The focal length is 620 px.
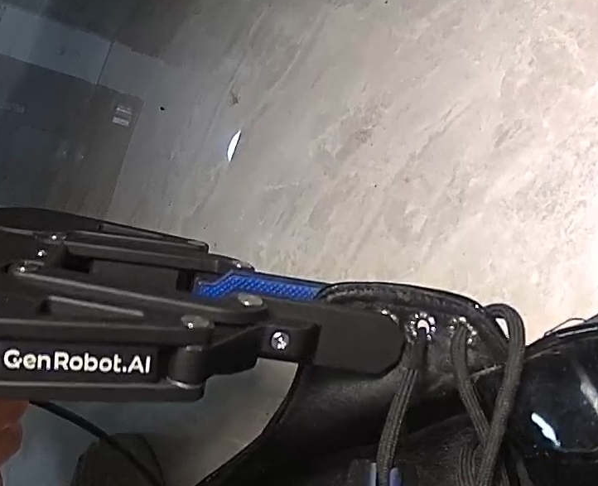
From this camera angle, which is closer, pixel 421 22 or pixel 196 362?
pixel 196 362

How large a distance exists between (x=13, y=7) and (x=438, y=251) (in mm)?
1176

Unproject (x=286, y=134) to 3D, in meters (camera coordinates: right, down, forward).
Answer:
(-0.008, -0.067, 0.377)

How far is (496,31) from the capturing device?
0.278 meters

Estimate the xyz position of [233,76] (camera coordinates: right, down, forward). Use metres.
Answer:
(-0.048, -0.120, 0.433)

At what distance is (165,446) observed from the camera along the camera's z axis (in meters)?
0.430

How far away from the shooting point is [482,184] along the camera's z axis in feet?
0.886

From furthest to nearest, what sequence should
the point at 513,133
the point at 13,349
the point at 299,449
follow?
the point at 513,133, the point at 299,449, the point at 13,349

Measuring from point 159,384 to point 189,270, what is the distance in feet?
0.217

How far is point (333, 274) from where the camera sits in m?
0.328

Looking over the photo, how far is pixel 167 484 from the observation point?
16.56 inches

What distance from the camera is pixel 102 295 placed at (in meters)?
0.155

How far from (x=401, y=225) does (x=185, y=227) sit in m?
0.195

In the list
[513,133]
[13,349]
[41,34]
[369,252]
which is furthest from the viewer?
[41,34]

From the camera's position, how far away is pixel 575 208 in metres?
0.235

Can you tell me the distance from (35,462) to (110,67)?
44.5 centimetres

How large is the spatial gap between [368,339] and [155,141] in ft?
1.187

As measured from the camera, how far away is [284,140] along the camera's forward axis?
376 mm

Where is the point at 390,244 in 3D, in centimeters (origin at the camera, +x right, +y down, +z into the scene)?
(4.5, 0.1, 30.3)

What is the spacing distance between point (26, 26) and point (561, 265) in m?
1.021

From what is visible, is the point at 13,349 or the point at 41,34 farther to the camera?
the point at 41,34

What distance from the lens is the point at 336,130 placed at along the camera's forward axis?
34.5cm

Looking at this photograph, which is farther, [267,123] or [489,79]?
[267,123]
